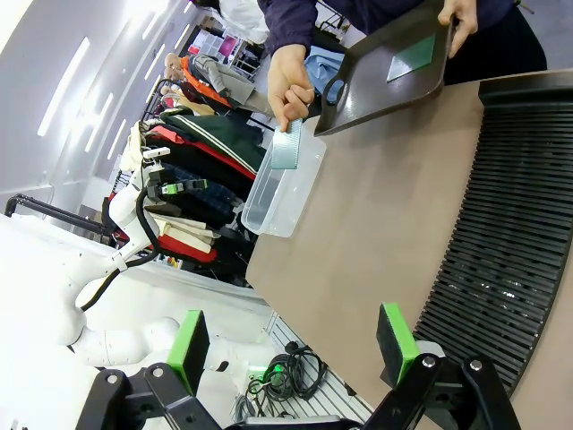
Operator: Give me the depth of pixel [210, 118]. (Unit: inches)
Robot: About 74.9 in.
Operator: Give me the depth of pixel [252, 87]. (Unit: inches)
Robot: About 123.3 in.
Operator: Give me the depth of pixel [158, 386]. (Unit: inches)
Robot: About 3.3 in.
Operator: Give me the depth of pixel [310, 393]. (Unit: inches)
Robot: About 31.0 in.
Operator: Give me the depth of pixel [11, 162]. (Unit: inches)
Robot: About 80.4 in.
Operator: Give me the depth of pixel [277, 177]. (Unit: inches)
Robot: About 38.9 in.
